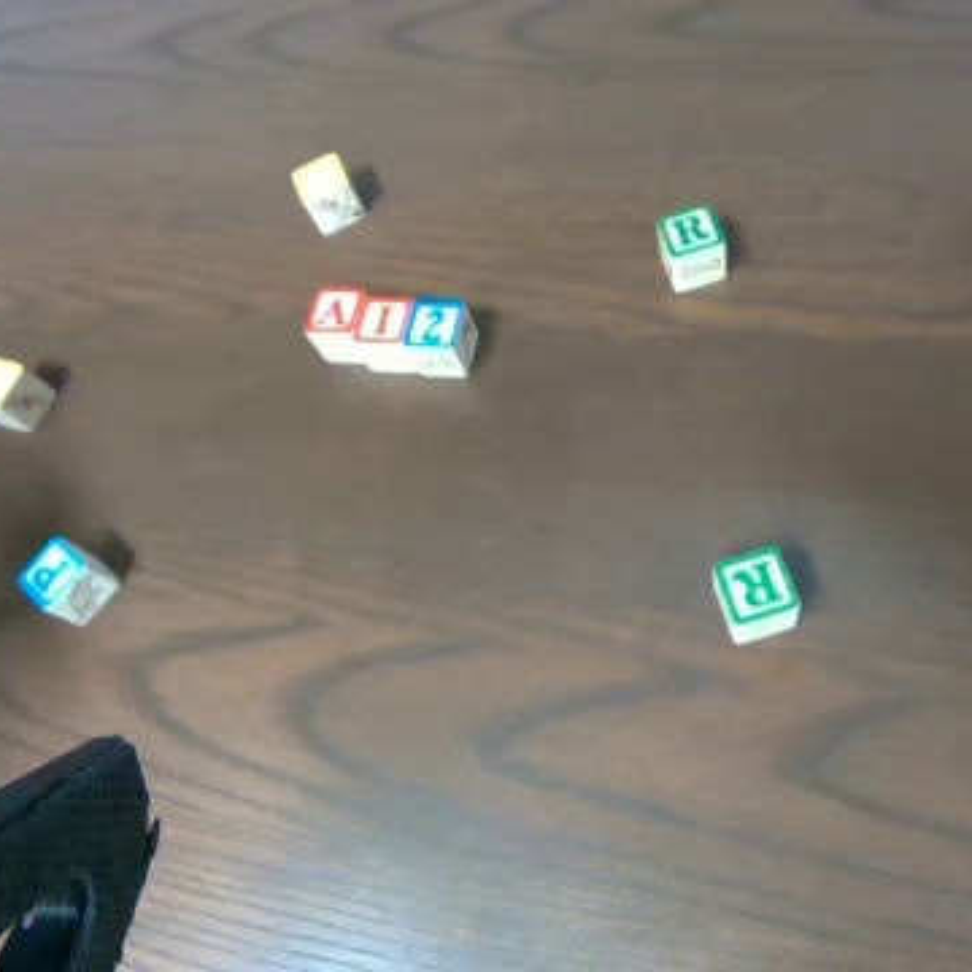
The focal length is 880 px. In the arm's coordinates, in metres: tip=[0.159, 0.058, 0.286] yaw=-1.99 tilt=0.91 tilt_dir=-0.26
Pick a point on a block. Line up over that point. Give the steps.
Block: pixel (749, 579)
Spot straight below the gripper: (707, 889)
Offset right in the picture ~ 0.028 m
Offset up in the picture ~ 0.122 m
Picture right, in the arm's axes = (cos(yaw), sin(yaw)) = (cos(-1.99), sin(-1.99)) = (-0.407, -0.913)
Picture up, in the arm's axes = (-sin(yaw), cos(yaw)) = (0.913, -0.407)
Move = offset right * picture right + offset up * picture up = 0.028 * (-0.407, -0.913) + 0.122 * (0.913, -0.407) = (0.100, -0.075) m
Target = tip + move = (0.159, 0.058) + (0.100, -0.075) = (0.259, -0.017) m
Length of the move = sqrt(0.100**2 + (-0.075)**2) = 0.125 m
Lined up to begin with (within 0.02 m)? 0.125 >= 0.02, so no
